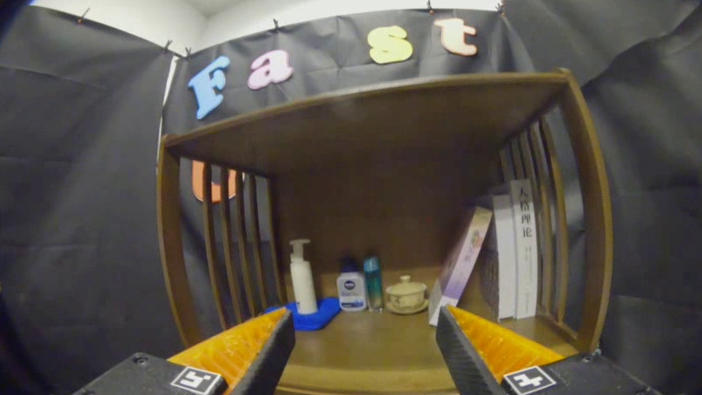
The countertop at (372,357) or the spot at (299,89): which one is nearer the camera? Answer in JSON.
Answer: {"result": "countertop at (372,357)"}
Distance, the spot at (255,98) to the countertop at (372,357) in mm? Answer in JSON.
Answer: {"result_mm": 1183}
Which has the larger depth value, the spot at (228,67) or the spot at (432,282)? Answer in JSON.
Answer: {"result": "spot at (228,67)"}
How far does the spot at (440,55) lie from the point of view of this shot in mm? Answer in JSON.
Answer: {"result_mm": 1016}
